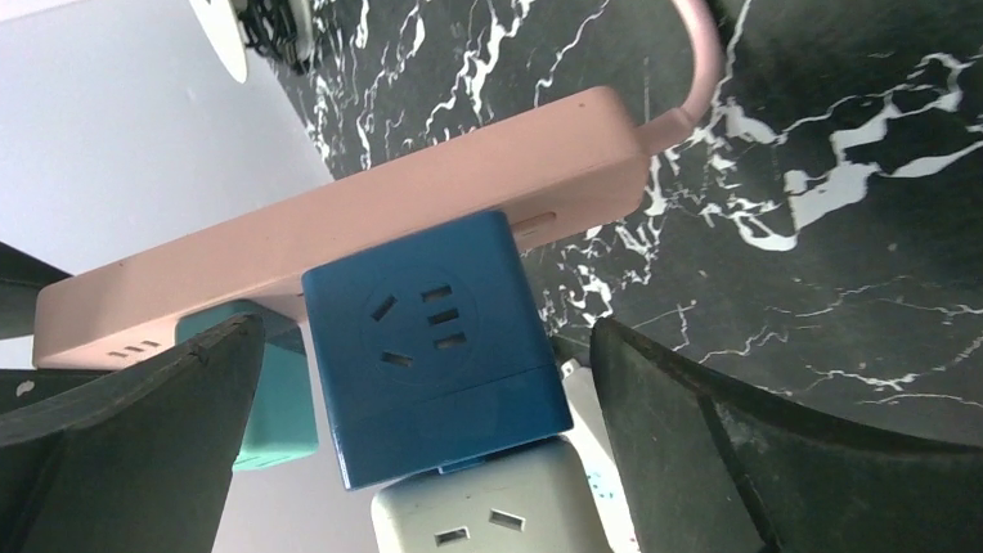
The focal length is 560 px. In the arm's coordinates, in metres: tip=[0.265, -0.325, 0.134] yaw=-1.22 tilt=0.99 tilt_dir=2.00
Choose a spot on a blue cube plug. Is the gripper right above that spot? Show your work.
Blue cube plug: at (438, 369)
Where the gripper would land: (424, 324)
Gap right in the image ≈ 0.015 m
Gap up in the image ≈ 0.006 m (as if seen from straight overhead; perspective puts the point's pixel below the landing spot)
Image right, in the arm's axes = (cos(yaw), sin(yaw)) = (cos(-1.22), sin(-1.22)) = (0.344, -0.939)
Image up, in the arm's axes = (-sin(yaw), cos(yaw)) = (0.939, 0.344)
Move = gap right * image right + gap up * image up = 0.015 * (0.344, -0.939) + 0.006 * (0.939, 0.344) = (0.011, -0.012) m
Target = tip + move = (0.265, -0.325) + (0.011, -0.012) = (0.276, -0.337) m
Distance to move = sqrt(0.011^2 + (-0.012)^2) = 0.016 m
Lined up (within 0.02 m)? 0.016 < 0.02, so yes
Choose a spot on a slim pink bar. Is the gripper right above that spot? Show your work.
Slim pink bar: at (551, 166)
Where the gripper would land: (424, 324)
Gap right in the image ≈ -0.010 m (as if seen from straight overhead; perspective puts the point's pixel right of the landing spot)
Gap up in the image ≈ 0.026 m
Image right, in the arm's axes = (cos(yaw), sin(yaw)) = (cos(-1.22), sin(-1.22)) = (0.344, -0.939)
Image up, in the arm's axes = (-sin(yaw), cos(yaw)) = (0.939, 0.344)
Move = gap right * image right + gap up * image up = -0.010 * (0.344, -0.939) + 0.026 * (0.939, 0.344) = (0.021, 0.018) m
Target = tip + move = (0.265, -0.325) + (0.021, 0.018) = (0.286, -0.307) m
Distance to move = sqrt(0.021^2 + 0.018^2) = 0.028 m
Lined up (within 0.02 m)? 0.028 >= 0.02, so no
